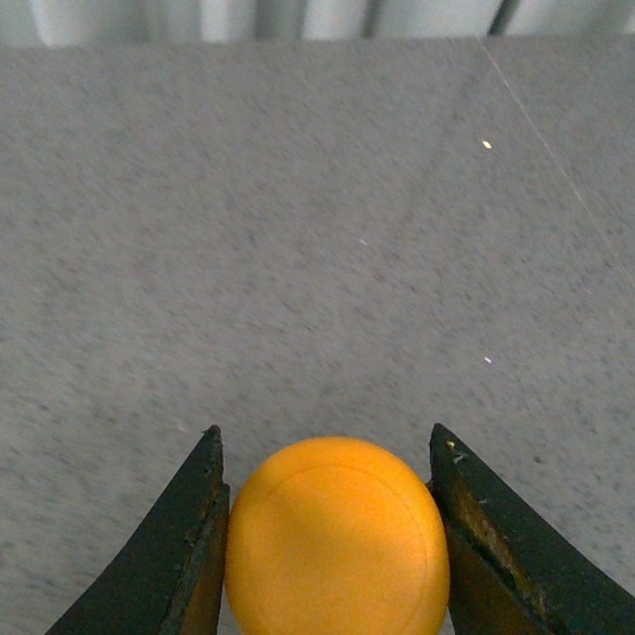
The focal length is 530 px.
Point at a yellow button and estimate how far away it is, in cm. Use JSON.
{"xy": [336, 552], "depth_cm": 7.7}
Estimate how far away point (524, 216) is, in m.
0.333
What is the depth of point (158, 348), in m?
0.258
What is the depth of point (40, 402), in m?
0.237
